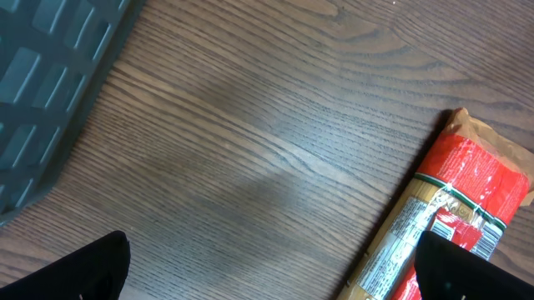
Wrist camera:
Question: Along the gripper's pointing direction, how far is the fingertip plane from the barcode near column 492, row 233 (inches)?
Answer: 3.4

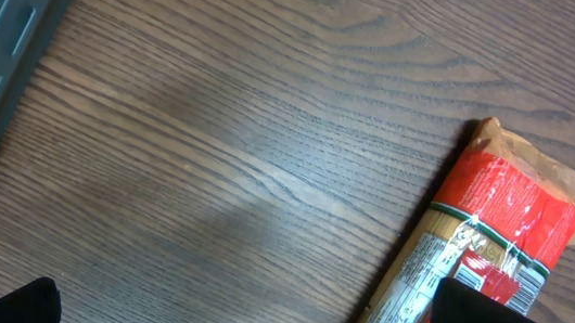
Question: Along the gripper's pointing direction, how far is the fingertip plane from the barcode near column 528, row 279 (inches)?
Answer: 3.5

